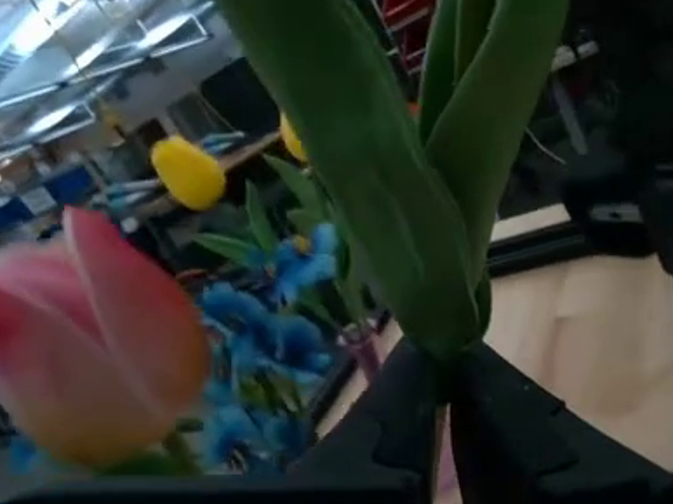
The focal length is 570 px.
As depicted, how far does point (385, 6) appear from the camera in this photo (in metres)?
3.562

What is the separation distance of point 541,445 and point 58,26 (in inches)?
229.38

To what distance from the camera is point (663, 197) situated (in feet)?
0.760

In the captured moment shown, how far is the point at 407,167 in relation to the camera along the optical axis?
0.087 m

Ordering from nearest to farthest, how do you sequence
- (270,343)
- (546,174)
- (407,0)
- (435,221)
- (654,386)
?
(435,221), (270,343), (654,386), (546,174), (407,0)

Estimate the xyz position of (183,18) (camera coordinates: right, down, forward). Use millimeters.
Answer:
(-1313, -2038, 5125)

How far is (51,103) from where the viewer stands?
5.193m

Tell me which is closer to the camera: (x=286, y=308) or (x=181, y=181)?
(x=286, y=308)

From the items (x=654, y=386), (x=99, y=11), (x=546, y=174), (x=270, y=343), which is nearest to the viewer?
(x=270, y=343)

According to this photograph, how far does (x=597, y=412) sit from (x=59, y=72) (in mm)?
5616

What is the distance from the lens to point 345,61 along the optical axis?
8.3 cm

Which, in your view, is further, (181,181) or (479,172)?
(181,181)

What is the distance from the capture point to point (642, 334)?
1.548 feet

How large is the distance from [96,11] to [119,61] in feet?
1.386

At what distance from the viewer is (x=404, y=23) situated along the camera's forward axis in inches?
137.74

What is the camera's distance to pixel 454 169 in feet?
0.307

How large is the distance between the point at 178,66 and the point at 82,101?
87.7cm

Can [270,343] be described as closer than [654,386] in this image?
Yes

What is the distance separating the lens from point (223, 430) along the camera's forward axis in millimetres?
213

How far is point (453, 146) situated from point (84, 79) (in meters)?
5.721

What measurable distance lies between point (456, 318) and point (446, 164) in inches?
1.03

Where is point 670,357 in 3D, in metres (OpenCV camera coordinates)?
(0.274, 0.086, 0.430)

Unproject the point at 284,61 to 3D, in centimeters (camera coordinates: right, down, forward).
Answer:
(-0.7, -2.8, 8.4)
